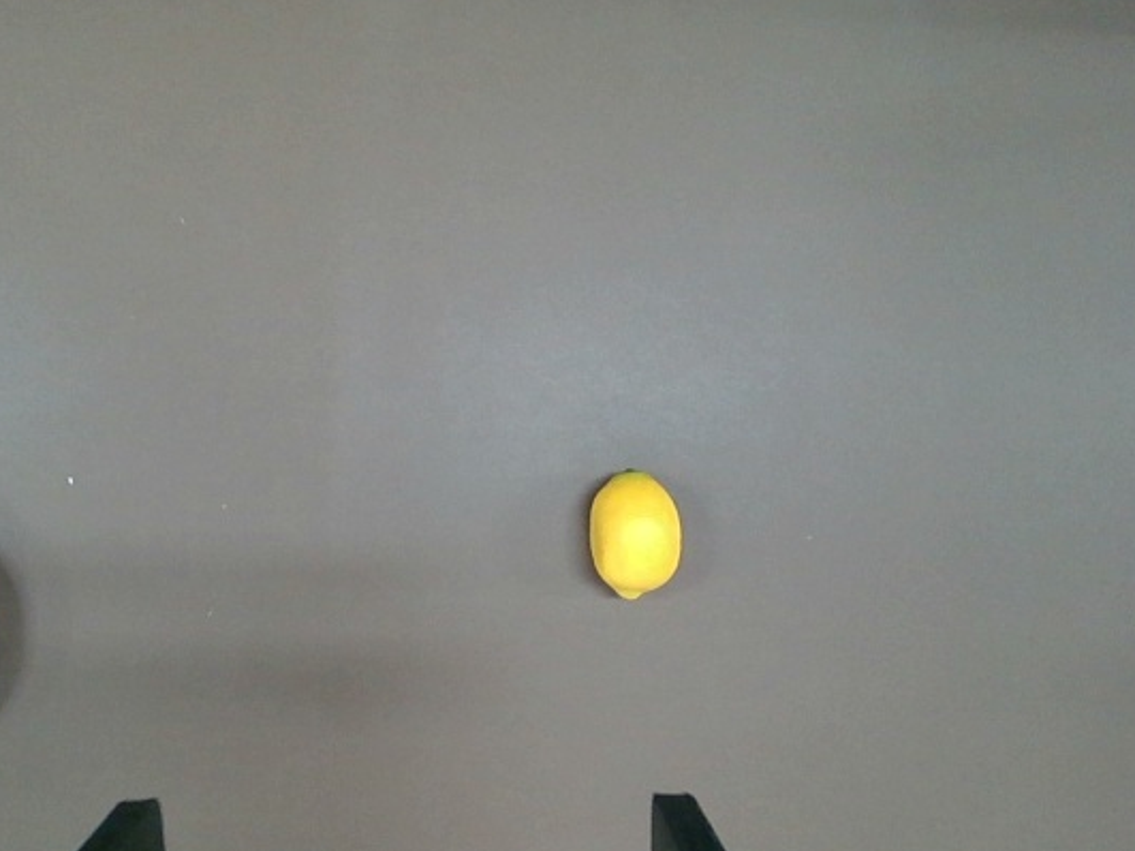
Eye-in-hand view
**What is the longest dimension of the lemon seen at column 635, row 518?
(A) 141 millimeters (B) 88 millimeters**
B

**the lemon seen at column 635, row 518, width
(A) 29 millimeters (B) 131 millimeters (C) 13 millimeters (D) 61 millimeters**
D

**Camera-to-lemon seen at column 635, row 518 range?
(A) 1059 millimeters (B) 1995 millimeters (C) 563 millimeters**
C

